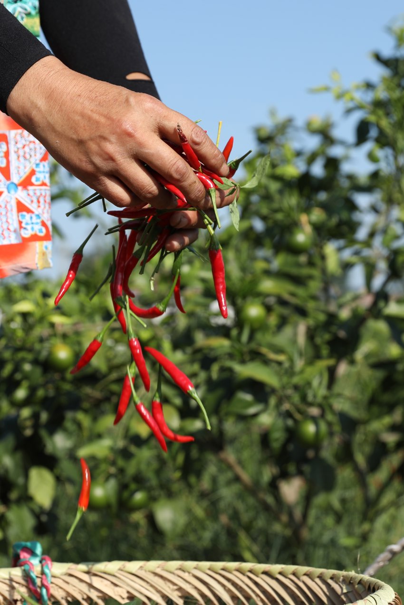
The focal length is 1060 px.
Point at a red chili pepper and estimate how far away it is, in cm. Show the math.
Location: (119, 283)
Endpoints: (123, 331), (125, 236)
Size in pixels = √((125 - 123)² + (331 - 236)²) = 95 px
Physical size ≈ 7.2 cm
Distance from the camera = focal length · physical size / size in pixels = 1060 · 7.2 / 95 = 80.3 cm
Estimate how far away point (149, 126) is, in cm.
67.2
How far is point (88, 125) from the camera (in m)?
0.671
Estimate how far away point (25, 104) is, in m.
0.698
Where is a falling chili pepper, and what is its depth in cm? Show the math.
Location: (137, 352)
Endpoints: (127, 296), (148, 391)
Size in pixels = √((148 - 127)² + (391 - 296)²) = 97 px
Physical size ≈ 7.4 cm
Distance from the camera = focal length · physical size / size in pixels = 1060 · 7.4 / 97 = 80.9 cm
